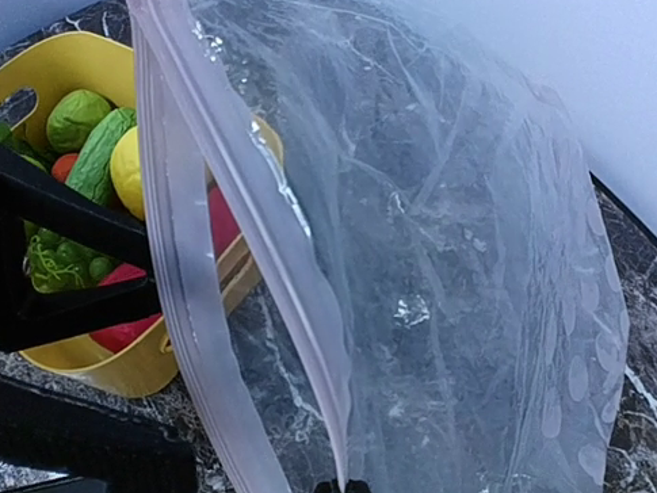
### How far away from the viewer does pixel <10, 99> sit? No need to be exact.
~48 cm

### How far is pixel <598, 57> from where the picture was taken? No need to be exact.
~39 cm

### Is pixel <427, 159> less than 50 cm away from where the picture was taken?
yes

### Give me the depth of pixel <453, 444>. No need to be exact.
~22 cm

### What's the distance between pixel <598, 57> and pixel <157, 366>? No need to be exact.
~48 cm

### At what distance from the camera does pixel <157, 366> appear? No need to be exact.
~27 cm

